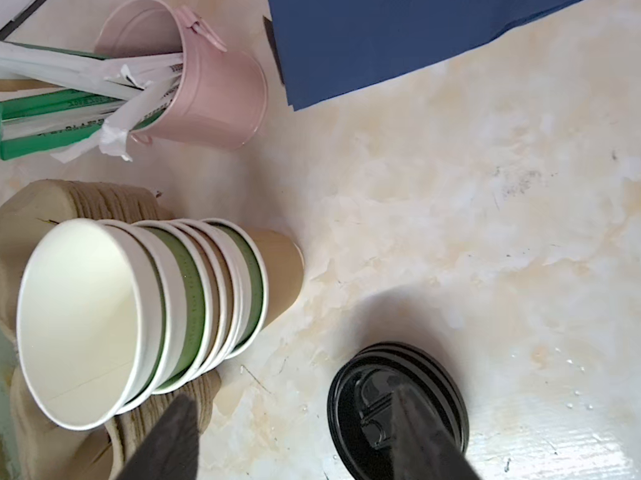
Relative to the gripper, the black lids @ column 358, row 434 is on the right.
The remaining forward travel before the fingers are even with the black lids @ column 358, row 434 is 0.132 m.
The up/down move of the end effector in its own frame that lines it up with the black lids @ column 358, row 434 is 0.203 m down.
